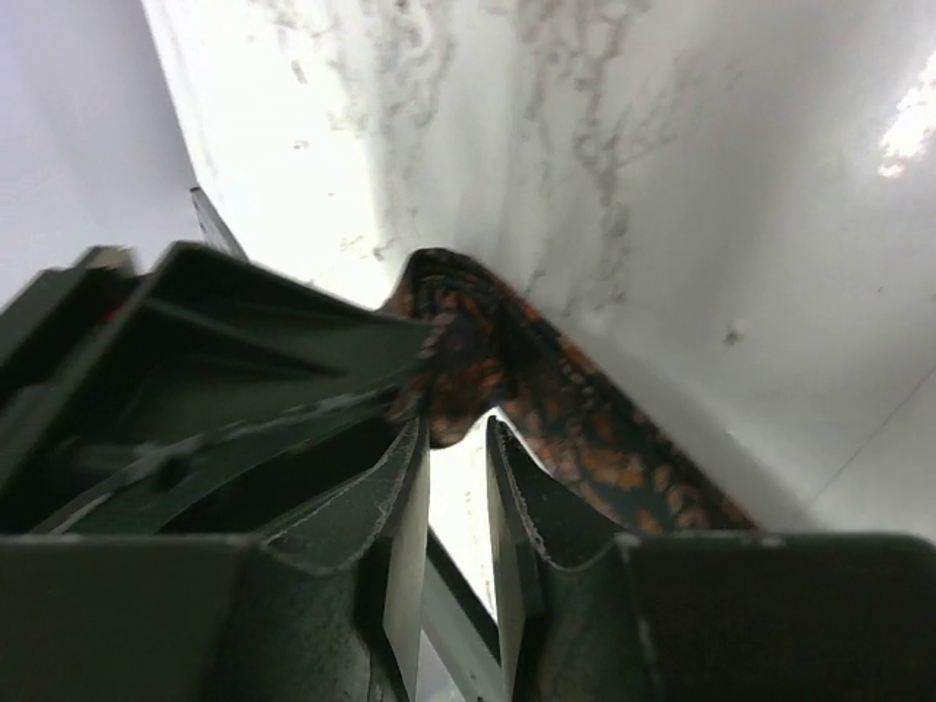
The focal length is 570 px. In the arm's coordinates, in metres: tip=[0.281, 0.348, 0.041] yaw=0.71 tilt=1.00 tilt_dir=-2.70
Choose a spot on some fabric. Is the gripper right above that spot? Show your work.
Fabric: pixel (492, 354)
Where the gripper would land: (533, 395)
Gap right in the image ≈ -0.013 m
Gap up in the image ≈ 0.008 m
Image right, in the arm's axes = (cos(yaw), sin(yaw)) = (cos(0.71), sin(0.71)) = (0.758, 0.652)
Image up, in the arm's axes = (-sin(yaw), cos(yaw)) = (-0.652, 0.758)
Move = gap right × image right + gap up × image up = -0.013 × (0.758, 0.652) + 0.008 × (-0.652, 0.758) = (-0.015, -0.002) m
New position = tip + move = (0.281, 0.348) + (-0.015, -0.002) = (0.266, 0.346) m
Length of the move = √((-0.015)² + (-0.002)²) = 0.015 m
Lined up (within 0.02 m)? 0.015 < 0.02, so yes
